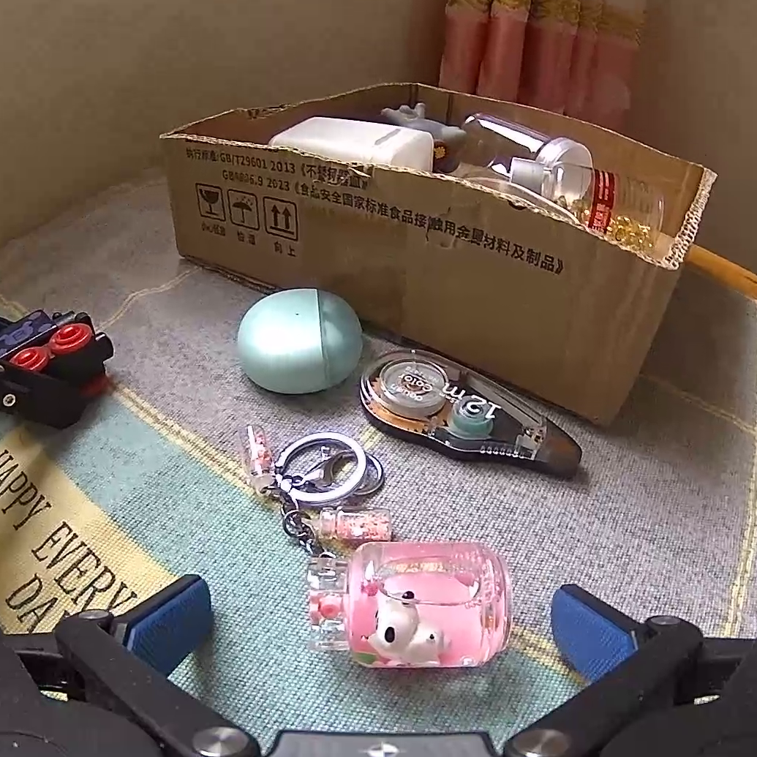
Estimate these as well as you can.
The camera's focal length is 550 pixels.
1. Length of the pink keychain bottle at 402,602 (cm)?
approx. 4.9 centimeters
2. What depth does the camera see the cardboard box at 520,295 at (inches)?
approx. 7.2 inches
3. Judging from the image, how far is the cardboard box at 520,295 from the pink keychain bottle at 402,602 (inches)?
approx. 4.6 inches
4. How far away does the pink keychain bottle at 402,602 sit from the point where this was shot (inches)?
approx. 4.8 inches
